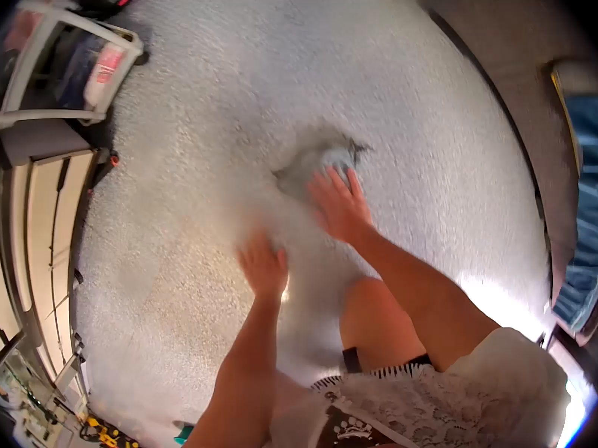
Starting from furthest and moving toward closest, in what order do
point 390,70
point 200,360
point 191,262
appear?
point 200,360
point 191,262
point 390,70

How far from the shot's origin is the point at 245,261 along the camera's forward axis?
1.717 feet

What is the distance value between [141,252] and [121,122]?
359 mm

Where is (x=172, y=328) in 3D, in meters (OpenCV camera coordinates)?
(-0.409, 0.341, 0.609)

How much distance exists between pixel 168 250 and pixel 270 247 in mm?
274

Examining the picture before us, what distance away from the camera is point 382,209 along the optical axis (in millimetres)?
524

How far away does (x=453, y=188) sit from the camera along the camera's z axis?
1.726 feet

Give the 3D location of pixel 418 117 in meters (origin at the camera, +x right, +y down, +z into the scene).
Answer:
(0.294, -0.257, 0.462)

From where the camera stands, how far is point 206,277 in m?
0.557

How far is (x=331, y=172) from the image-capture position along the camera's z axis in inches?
18.72

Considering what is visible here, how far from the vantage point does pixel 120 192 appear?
1.560 feet

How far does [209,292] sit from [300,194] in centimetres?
35.8

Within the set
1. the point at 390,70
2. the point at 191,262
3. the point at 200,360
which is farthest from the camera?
the point at 200,360

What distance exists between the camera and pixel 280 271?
513mm

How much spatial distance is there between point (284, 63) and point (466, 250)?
74.2 centimetres

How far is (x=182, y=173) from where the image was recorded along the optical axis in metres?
0.473

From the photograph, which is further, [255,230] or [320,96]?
[255,230]

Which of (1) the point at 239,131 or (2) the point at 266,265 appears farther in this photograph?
(2) the point at 266,265

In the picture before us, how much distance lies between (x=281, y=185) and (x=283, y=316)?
0.370 m

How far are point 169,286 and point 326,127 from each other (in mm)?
584

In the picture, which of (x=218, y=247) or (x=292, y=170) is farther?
(x=218, y=247)

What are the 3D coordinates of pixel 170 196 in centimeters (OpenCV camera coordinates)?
(-30.6, -6.6, 48.7)

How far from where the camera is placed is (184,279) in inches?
21.83
